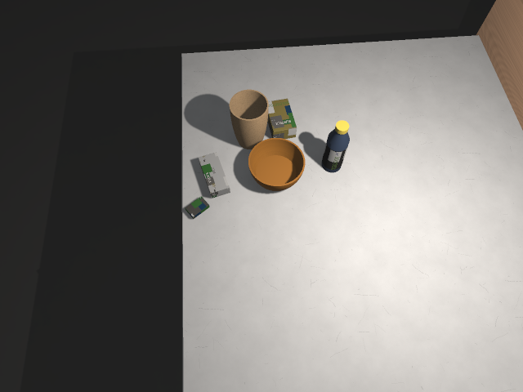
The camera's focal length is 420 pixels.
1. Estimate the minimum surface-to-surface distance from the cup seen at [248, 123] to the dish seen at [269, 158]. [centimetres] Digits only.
1.2
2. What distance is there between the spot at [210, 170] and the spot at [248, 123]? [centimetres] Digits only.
15.6
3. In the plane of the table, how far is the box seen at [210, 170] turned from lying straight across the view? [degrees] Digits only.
70
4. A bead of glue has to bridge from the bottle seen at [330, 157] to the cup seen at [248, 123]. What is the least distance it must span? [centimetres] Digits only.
15.4
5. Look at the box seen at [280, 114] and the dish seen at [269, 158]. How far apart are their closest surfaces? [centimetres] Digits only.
3.0
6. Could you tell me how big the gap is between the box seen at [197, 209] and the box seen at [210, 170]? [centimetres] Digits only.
1.8
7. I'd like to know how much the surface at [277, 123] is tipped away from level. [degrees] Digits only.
0
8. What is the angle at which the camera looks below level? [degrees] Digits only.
63
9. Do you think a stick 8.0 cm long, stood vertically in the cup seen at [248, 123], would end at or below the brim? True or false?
true
